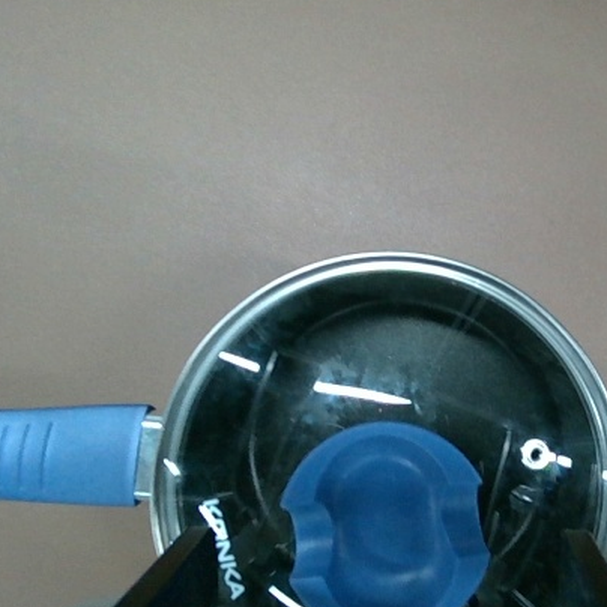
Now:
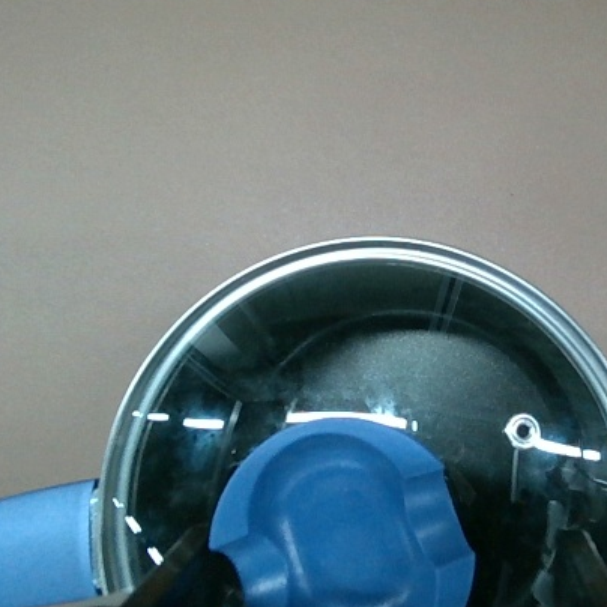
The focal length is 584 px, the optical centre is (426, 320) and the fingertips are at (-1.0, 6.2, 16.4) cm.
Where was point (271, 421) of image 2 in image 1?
[305, 384]
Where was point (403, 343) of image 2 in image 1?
[426, 333]
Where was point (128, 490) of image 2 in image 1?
[179, 423]
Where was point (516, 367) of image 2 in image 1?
[518, 375]
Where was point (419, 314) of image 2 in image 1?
[446, 311]
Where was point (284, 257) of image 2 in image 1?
[351, 259]
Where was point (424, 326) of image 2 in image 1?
[447, 322]
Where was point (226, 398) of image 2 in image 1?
[264, 348]
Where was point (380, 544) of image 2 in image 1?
[412, 528]
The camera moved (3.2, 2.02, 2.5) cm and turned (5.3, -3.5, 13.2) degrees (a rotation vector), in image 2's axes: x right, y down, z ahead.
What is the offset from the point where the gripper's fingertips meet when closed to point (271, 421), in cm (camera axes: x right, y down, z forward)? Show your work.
In image 1: (305, 384)
Lens distortion: small
With the camera's turn undone = (305, 384) rotated by (-5.3, 3.5, -13.2) degrees = (364, 460)
Parallax in x = 364 - 271 = 93 px
Pixels from centre = 364 - 426 = -62 px
Depth = (focal length * move right - pixels from centre * move ahead) / parallax = (584 * 3.2 - (-62) * 2.5) / 93 = (1868.8 - (-155)) / 93 = 2023.8 / 93 = 21.8 cm
Right of the camera = (x - centre x) * depth / focal length = (271 - 426) * 21.8 / 584 = -5.8 cm
Down from the camera = (y - centre y) * depth / focal length = (421 - 320) * 21.8 / 584 = 3.8 cm
From the fingertips = (right, down, depth) - fingertips = (-5.8, 3.8, 21.8) - (-1.0, 6.2, 16.4) = (-4.8, -2.4, 5.4) cm
Is that point where the fingertips would close? no
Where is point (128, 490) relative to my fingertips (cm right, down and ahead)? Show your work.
In image 1: (179, 423)
Lens distortion: small
With the camera's turn undone = (179, 423) rotated by (-5.3, 3.5, -13.2) degrees = (250, 527)
Parallax in x = 250 - 128 = 122 px
Pixels from centre = 250 - 426 = -176 px
Depth = (focal length * move right - pixels from centre * move ahead) / parallax = (584 * 3.2 - (-176) * 2.5) / 122 = (1868.8 - (-440)) / 122 = 2308.8 / 122 = 18.9 cm
Right of the camera: about -9.8 cm
Down from the camera: about 5.6 cm
From the fingertips = (right, down, depth) - fingertips = (-9.8, 5.6, 18.9) - (-1.0, 6.2, 16.4) = (-8.8, -0.6, 2.5) cm
Is that point where the fingertips would close? no
